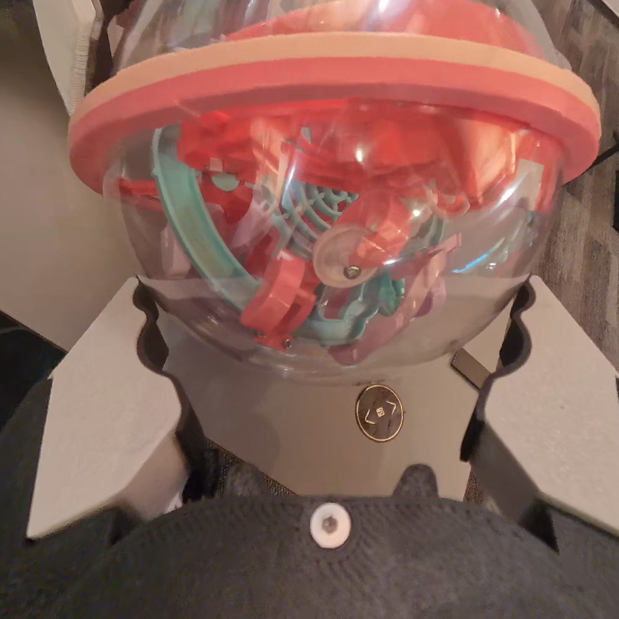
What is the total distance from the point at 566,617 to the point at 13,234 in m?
0.242

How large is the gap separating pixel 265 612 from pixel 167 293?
75mm

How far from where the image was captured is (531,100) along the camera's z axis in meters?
0.056

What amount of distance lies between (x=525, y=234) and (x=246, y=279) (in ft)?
0.231

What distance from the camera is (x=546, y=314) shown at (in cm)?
9.4

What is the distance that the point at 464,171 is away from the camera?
67 mm

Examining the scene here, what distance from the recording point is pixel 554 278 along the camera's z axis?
4.698ft

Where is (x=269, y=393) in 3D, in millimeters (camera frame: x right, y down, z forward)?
(-21, 47, 199)

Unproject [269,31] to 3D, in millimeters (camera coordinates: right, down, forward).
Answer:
(-7, -54, 63)

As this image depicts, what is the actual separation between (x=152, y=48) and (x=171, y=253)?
44 mm

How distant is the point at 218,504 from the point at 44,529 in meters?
0.027

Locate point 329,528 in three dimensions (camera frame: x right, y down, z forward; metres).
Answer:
(0.004, 0.034, 0.055)

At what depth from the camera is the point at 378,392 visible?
221 millimetres

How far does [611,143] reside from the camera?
2.089 meters

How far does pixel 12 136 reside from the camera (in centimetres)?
19.6

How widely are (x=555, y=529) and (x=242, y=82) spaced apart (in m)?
0.087

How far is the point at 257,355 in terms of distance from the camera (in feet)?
0.328

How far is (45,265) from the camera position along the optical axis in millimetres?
183
